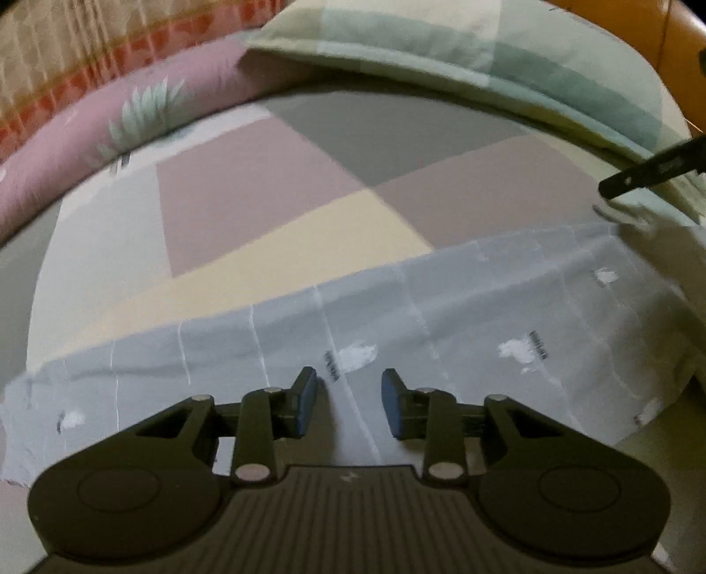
Give me the direct distance from the pink leaf-print bolster at (x=133, y=115) to the surface at (x=182, y=136).
0.097 metres

Nearer to camera: the spot at (x=521, y=58), or the pink leaf-print bolster at (x=133, y=115)?
the spot at (x=521, y=58)

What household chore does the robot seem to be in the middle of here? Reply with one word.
Folding

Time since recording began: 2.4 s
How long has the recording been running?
2.4 seconds

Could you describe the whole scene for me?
A grey cloth with thin pale stripes and white patches lies spread over a bed or couch covered in a patchwork of muted colours. Behind it are a pink leaf-print bolster and a pale green checked pillow or folded cover. A dark gripper fills the bottom of the view, and another dark tool tip reaches in from the right.

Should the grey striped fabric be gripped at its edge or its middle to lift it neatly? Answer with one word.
Edge

